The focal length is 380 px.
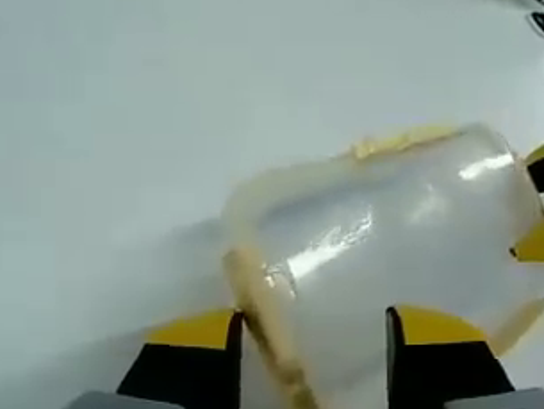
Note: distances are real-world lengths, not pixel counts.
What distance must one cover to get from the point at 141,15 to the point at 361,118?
6.64 inches

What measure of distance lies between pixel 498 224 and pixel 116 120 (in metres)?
0.213

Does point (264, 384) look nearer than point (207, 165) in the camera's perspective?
Yes

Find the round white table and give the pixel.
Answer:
(2, 95)

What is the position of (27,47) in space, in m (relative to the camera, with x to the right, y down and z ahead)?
(-0.161, -0.088, 0.190)

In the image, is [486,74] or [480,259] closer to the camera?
[480,259]

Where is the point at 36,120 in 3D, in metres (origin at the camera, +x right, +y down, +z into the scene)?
(-0.136, -0.040, 0.182)

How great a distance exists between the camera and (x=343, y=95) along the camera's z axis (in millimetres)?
252

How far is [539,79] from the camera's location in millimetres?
361

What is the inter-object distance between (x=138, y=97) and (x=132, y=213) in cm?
6.8

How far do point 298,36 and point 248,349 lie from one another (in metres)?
0.211

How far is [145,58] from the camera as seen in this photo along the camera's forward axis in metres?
0.214

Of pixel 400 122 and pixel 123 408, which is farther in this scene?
pixel 400 122

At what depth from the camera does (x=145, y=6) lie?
225 millimetres

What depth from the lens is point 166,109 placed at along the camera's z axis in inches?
8.23

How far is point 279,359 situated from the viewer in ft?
0.419

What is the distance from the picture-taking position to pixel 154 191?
0.194 m

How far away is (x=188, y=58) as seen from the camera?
224 mm

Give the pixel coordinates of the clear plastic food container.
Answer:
(386, 247)
